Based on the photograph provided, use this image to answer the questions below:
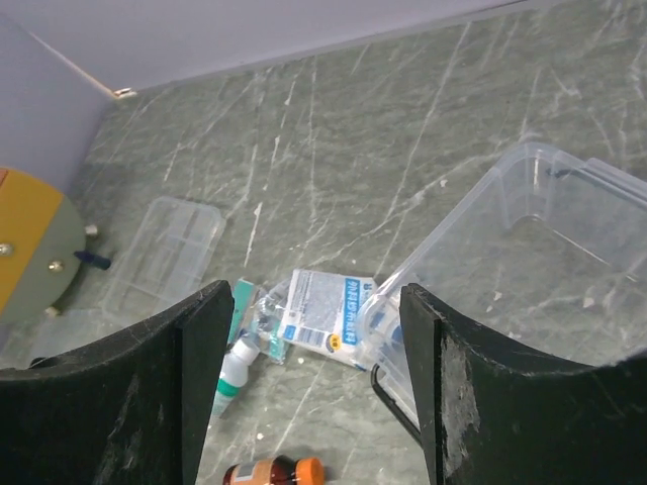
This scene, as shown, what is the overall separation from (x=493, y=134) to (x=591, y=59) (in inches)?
5.38

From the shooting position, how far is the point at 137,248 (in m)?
0.660

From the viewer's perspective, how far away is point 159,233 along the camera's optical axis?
0.651 meters

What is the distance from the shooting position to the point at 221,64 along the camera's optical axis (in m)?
0.753

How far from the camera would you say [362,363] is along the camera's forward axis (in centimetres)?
42.0

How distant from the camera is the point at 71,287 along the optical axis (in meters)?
0.697

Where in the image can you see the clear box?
(526, 273)

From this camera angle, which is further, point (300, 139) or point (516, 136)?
point (300, 139)

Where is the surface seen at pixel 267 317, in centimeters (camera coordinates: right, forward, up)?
(-7.8, 48.5, -9.5)

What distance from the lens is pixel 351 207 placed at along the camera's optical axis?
51.2 centimetres

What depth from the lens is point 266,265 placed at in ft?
1.754

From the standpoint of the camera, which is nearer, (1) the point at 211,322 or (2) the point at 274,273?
(1) the point at 211,322

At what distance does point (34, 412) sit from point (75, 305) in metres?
0.745

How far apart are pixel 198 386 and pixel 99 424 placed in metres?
0.048

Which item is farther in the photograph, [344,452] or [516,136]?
[516,136]

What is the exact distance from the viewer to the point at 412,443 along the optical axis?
38.0cm

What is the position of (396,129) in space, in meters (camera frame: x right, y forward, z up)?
(0.087, 0.529, 0.146)

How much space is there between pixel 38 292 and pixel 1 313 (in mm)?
54
